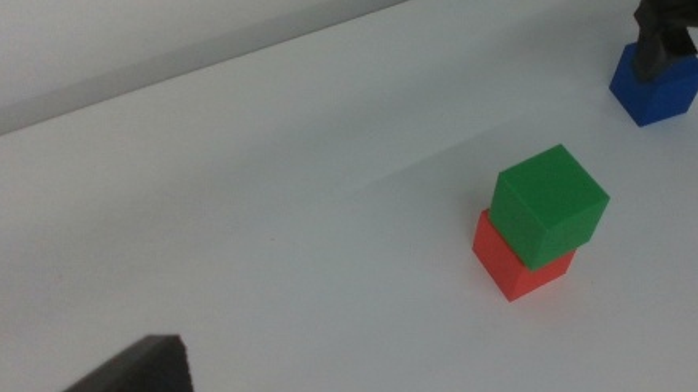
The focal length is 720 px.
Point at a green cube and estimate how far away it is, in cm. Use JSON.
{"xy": [552, 201], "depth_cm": 43.0}
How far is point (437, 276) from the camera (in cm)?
50.2
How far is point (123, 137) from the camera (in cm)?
54.7
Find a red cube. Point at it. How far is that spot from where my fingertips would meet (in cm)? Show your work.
Where the fingertips would meet: at (473, 374), depth ≈ 11.9 cm
Red cube: at (513, 257), depth ≈ 46.5 cm
Ahead = object depth - fingertip depth = 46.5 - 11.9 = 34.6 cm
Right of the fingertips ≈ 3.7 cm
Down from the fingertips ≈ 0.8 cm
Distance = √(ahead² + right² + down²) = √(34.6² + 3.7² + 0.8²) = 34.8 cm
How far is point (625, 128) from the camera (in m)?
0.602
